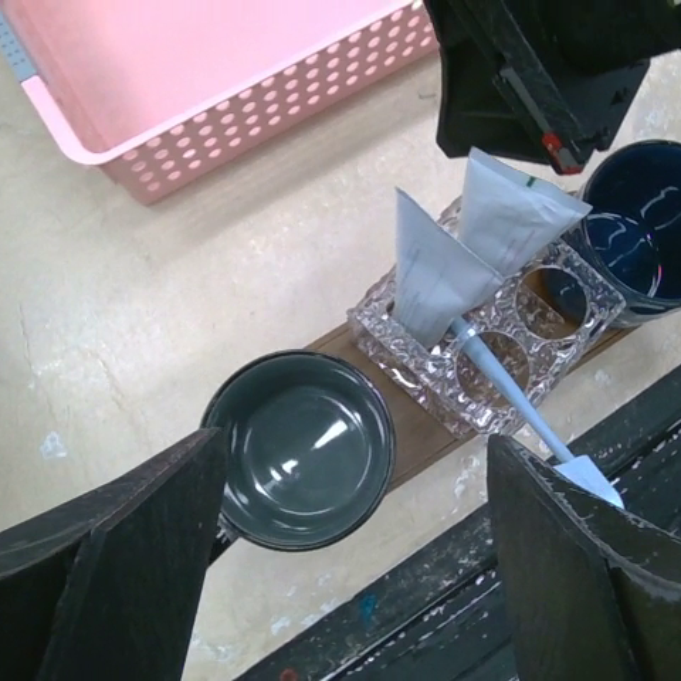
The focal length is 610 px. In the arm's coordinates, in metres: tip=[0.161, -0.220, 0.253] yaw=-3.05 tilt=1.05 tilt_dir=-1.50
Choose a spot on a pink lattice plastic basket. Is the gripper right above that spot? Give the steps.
Pink lattice plastic basket: pixel (166, 81)
Going straight down, the gripper lands at: (354, 460)
Error right in the picture: about -0.135 m
Error up in the picture: about 0.258 m
Picture right, in the arm's axes = (cos(yaw), sin(yaw)) = (cos(-3.05), sin(-3.05)) = (-0.996, -0.091)
Picture up, in the arm's axes = (-sin(yaw), cos(yaw)) = (0.091, -0.996)
Move = error right * picture right + error up * picture up = -0.135 * (-0.996, -0.091) + 0.258 * (0.091, -0.996) = (0.158, -0.245) m
New position = tip + move = (0.161, -0.220) + (0.158, -0.245) = (0.319, -0.465) m
Distance to move = sqrt(0.158^2 + (-0.245)^2) = 0.292 m
Lined up (within 0.02 m)? 0.292 >= 0.02, so no
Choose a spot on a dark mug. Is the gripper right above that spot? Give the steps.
Dark mug: pixel (659, 237)
Going straight down, the gripper lands at: (354, 460)
Error right in the picture: about 0.185 m
Error up in the picture: about 0.136 m
Picture right, in the arm's axes = (cos(yaw), sin(yaw)) = (cos(-3.05), sin(-3.05)) = (-0.996, -0.091)
Picture up, in the arm's axes = (-sin(yaw), cos(yaw)) = (0.091, -0.996)
Move = error right * picture right + error up * picture up = 0.185 * (-0.996, -0.091) + 0.136 * (0.091, -0.996) = (-0.172, -0.152) m
New position = tip + move = (0.161, -0.220) + (-0.172, -0.152) = (-0.011, -0.372) m
Distance to move = sqrt((-0.172)^2 + (-0.152)^2) = 0.230 m
Lined up (within 0.02 m)? 0.230 >= 0.02, so no
